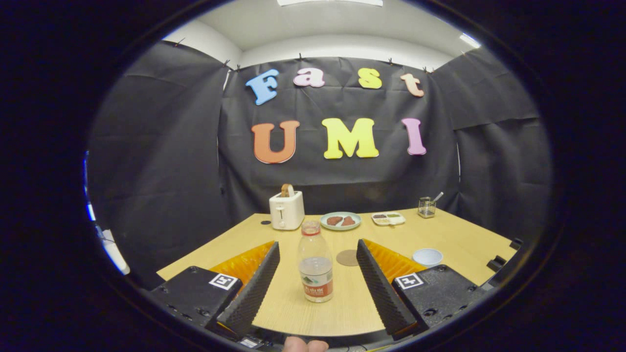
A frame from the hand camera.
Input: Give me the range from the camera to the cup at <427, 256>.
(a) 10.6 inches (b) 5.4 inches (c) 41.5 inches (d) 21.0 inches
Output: a
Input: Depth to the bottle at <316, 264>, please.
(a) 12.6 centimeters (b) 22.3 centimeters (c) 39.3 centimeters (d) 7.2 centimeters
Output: b
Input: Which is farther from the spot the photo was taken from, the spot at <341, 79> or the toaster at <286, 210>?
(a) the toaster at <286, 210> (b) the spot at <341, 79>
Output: b
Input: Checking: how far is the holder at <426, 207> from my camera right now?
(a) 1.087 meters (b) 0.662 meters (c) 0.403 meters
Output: b
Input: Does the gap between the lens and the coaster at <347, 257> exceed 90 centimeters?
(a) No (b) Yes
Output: a
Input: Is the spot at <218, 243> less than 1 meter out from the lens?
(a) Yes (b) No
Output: a
